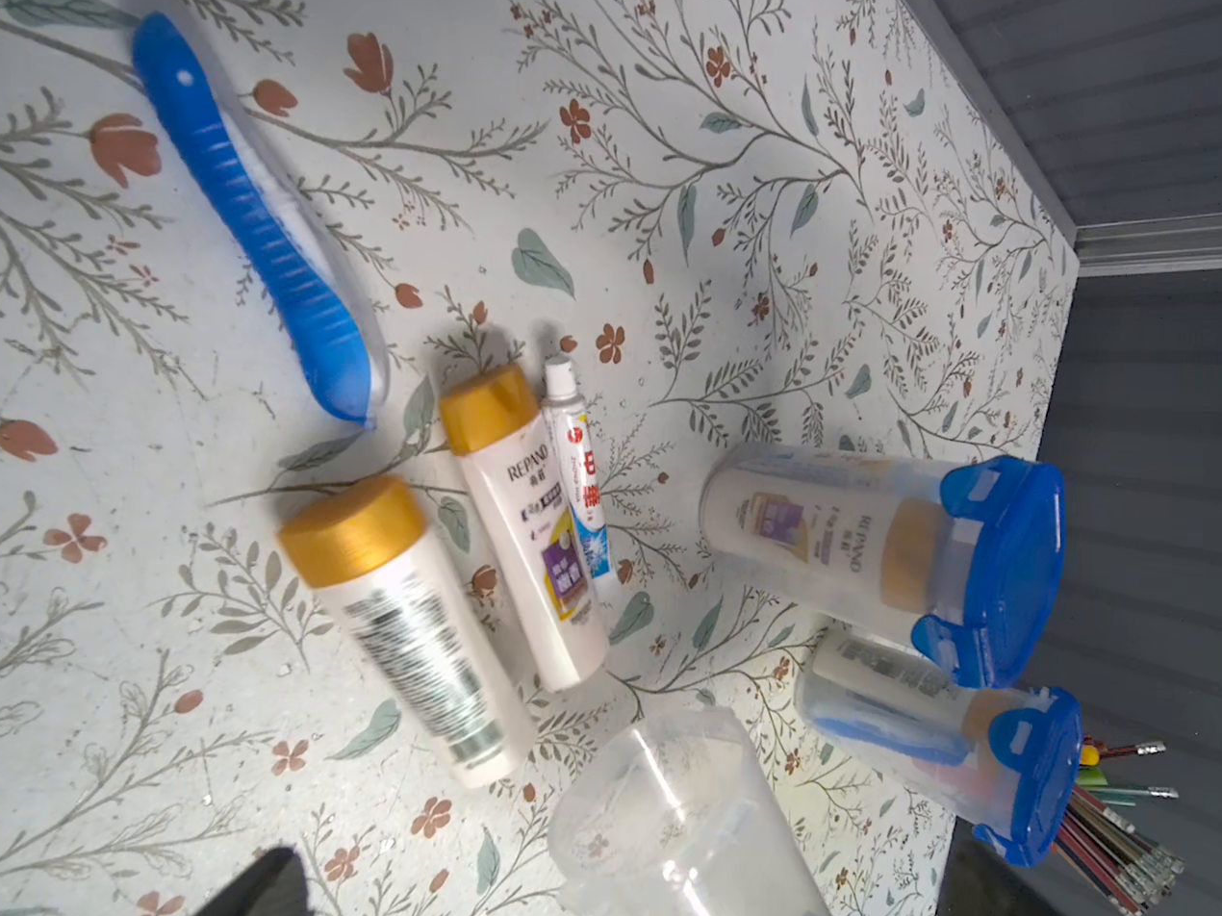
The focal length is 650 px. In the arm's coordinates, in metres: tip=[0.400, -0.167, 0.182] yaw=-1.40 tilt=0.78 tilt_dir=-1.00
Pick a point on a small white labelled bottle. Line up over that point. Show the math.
Small white labelled bottle: pixel (364, 544)
Where the gripper would land: (284, 601)
Error right in the image ≈ 0.012 m
Error up in the image ≈ 0.023 m
Image right, in the arm's axes = (cos(yaw), sin(yaw)) = (cos(-1.40), sin(-1.40)) = (0.170, -0.985)
Image up, in the arm's axes = (-sin(yaw), cos(yaw)) = (0.985, 0.170)
Move = error right × image right + error up × image up = 0.012 × (0.170, -0.985) + 0.023 × (0.985, 0.170) = (0.025, -0.008) m
Target = tip + move = (0.400, -0.167) + (0.025, -0.008) = (0.425, -0.175) m
Distance to move = √(0.025² + (-0.008)²) = 0.026 m
Lined up before the move (within 0.02 m)? 0.026 ≥ 0.02, so no
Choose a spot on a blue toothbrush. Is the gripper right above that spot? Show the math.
Blue toothbrush: pixel (325, 311)
Where the gripper would land: (284, 601)
Error right in the image ≈ 0.013 m
Error up in the image ≈ 0.085 m
Image right, in the arm's axes = (cos(yaw), sin(yaw)) = (cos(-1.40), sin(-1.40)) = (0.170, -0.985)
Image up, in the arm's axes = (-sin(yaw), cos(yaw)) = (0.985, 0.170)
Move = error right × image right + error up × image up = 0.013 × (0.170, -0.985) + 0.085 × (0.985, 0.170) = (0.086, 0.002) m
Target = tip + move = (0.400, -0.167) + (0.086, 0.002) = (0.486, -0.165) m
Distance to move = √(0.086² + 0.002²) = 0.086 m
Lined up (within 0.02 m)? 0.086 ≥ 0.02, so no
